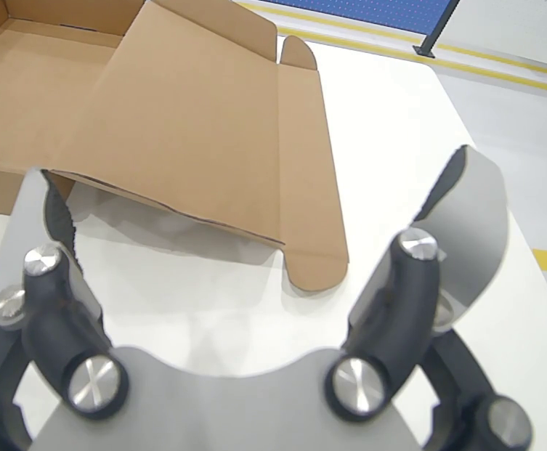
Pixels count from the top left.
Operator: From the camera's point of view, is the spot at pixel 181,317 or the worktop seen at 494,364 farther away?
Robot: The worktop seen at 494,364 is further.
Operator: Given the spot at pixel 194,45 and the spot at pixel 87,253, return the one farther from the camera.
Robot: The spot at pixel 194,45 sits farther back.
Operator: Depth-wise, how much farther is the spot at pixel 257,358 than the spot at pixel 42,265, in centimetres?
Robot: About 19.9 cm further away.
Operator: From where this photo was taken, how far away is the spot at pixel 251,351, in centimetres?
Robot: Maybe 27.9 cm.
